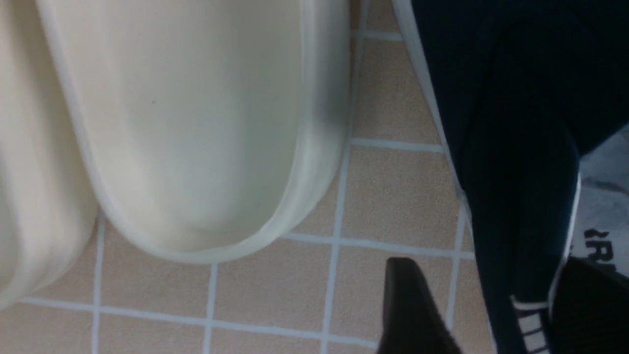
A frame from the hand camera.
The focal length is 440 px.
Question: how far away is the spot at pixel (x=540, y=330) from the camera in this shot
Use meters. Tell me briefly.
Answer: 0.121 m or so.

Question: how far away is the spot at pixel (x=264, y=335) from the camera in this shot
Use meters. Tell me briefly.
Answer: 0.180 m or so.

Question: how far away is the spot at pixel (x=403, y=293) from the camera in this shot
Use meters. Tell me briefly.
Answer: 0.097 m or so.

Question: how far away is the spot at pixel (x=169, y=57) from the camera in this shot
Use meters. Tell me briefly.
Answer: 0.154 m or so.

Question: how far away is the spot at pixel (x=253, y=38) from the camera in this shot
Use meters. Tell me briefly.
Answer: 0.148 m or so.

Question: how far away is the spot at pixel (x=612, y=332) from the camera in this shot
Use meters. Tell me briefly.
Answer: 0.094 m or so.

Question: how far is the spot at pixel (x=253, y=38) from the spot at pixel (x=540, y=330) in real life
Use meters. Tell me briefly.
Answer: My estimate is 0.123 m.

